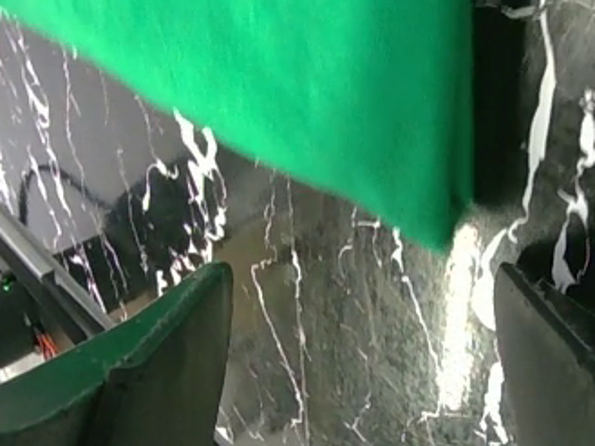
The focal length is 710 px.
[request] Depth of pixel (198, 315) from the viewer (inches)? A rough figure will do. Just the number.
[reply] 5
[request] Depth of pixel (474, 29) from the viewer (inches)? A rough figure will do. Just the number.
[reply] 5
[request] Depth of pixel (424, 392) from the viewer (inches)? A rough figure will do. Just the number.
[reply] 8
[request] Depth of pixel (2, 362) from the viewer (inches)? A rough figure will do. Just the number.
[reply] 21
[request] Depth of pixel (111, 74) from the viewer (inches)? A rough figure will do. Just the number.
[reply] 11
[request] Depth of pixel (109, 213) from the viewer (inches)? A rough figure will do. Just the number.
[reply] 14
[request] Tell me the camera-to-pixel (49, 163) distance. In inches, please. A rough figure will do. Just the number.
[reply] 16
